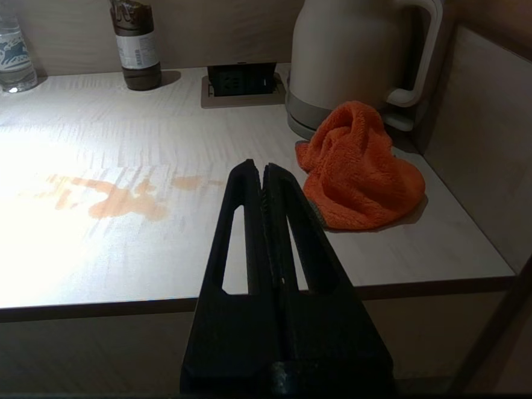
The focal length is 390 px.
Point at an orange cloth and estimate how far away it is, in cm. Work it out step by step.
Position in the image: (358, 173)
Edges: (320, 125), (390, 223)
Apparent span = √((390 − 320)² + (223 − 125)²) = 120 px
True span ≈ 11.4 cm
Depth = focal length × true span / apparent span = 390 × 11.4 / 120 = 37.0 cm
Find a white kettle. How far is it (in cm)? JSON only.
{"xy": [352, 46], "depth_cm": 38.5}
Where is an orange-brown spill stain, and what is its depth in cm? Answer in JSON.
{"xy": [117, 197], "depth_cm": 41.4}
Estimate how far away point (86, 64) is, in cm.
69.2
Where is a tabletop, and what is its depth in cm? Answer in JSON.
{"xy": [28, 257], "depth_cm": 35.1}
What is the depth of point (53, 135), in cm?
52.4
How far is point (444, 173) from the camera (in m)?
0.40
